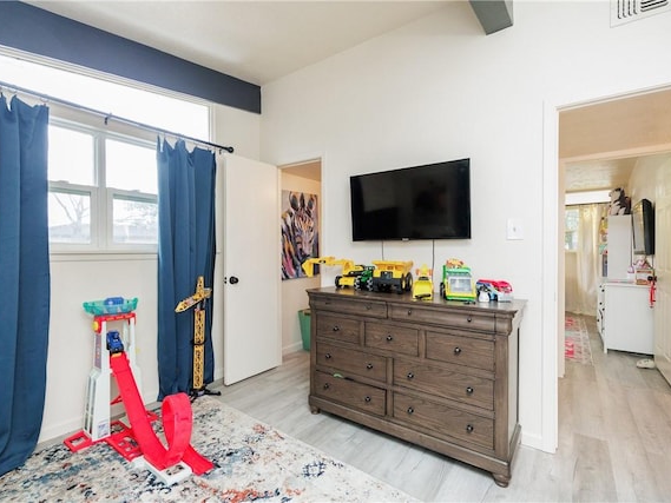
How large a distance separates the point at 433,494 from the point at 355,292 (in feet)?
3.97

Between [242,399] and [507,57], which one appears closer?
[507,57]

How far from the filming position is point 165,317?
8.85ft

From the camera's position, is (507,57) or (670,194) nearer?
(507,57)

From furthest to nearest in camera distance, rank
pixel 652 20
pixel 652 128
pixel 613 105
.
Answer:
1. pixel 652 128
2. pixel 613 105
3. pixel 652 20

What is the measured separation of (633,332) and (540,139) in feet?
10.7

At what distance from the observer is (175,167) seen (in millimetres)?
2757

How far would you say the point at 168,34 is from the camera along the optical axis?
262 cm

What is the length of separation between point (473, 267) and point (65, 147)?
2.90 meters

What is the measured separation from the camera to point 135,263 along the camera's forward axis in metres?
2.61

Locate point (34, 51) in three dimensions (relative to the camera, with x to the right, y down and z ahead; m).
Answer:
(-1.97, -1.31, 2.19)

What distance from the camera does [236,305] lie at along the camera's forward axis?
3.15 metres

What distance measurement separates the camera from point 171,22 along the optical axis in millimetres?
2489

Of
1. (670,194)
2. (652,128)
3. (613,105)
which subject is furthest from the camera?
(670,194)

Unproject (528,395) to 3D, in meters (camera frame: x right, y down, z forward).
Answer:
(1.22, 0.91, 2.21)

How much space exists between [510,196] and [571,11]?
108 centimetres

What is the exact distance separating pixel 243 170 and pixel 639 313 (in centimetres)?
459

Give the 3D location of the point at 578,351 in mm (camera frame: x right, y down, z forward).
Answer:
(2870, 1188, 4158)

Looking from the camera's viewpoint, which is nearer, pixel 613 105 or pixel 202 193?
pixel 613 105

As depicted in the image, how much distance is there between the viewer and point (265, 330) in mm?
3433

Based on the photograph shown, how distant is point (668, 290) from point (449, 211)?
2.55 m

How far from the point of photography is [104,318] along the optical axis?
2201 mm

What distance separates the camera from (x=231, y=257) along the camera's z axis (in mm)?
3106
